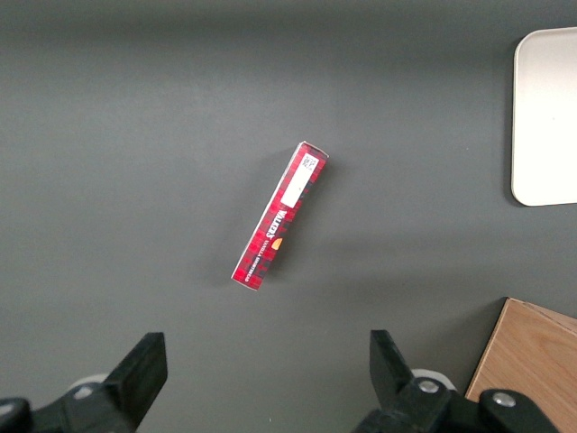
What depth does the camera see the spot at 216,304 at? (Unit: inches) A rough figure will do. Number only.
23
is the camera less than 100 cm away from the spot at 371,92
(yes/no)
Yes.
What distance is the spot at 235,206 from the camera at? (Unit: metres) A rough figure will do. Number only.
0.55
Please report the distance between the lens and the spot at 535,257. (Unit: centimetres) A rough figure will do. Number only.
57
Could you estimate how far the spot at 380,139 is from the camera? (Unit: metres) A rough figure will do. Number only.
0.54
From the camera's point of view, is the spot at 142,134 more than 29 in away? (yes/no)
No.
